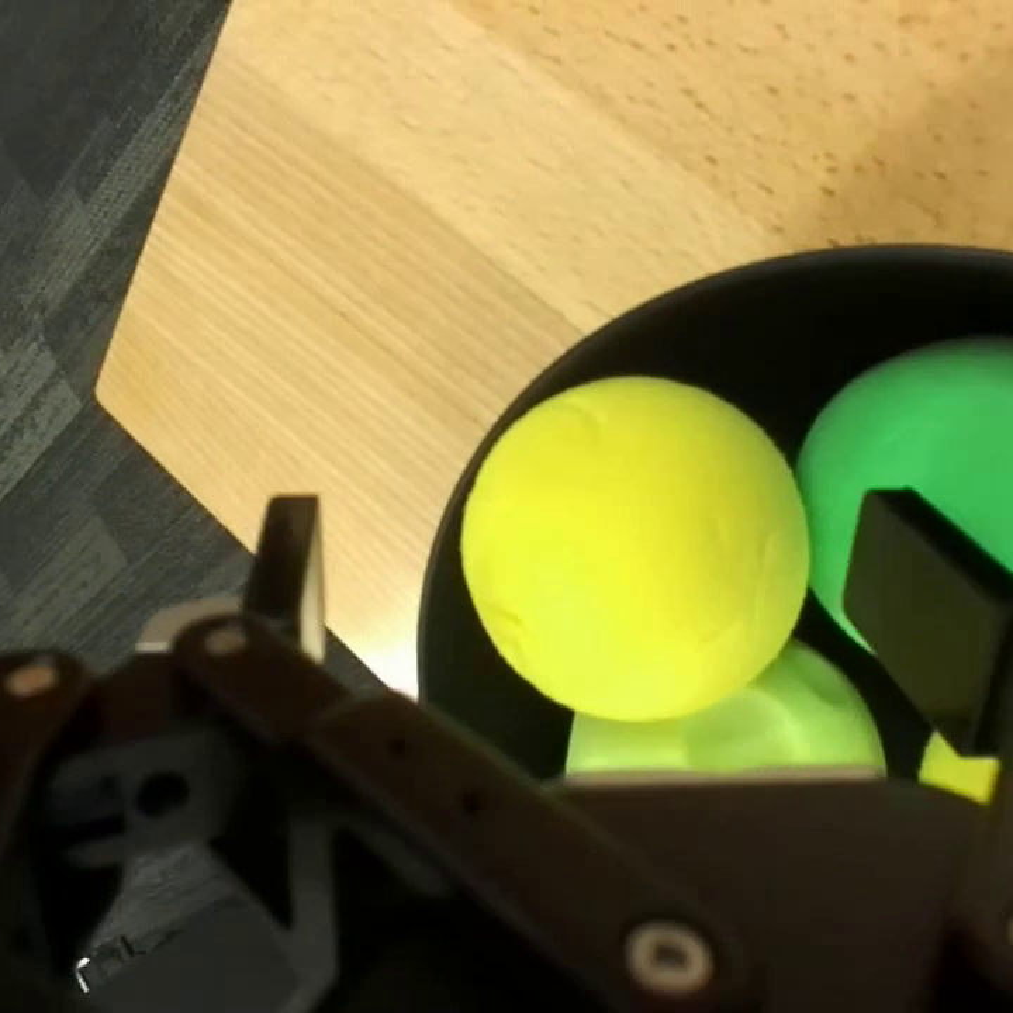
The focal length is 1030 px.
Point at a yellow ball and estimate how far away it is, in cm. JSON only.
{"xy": [631, 536], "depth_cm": 16.2}
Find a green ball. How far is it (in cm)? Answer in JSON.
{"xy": [994, 424], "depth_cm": 15.4}
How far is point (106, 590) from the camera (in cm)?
173.0
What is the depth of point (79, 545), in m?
1.74
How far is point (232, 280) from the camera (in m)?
0.30
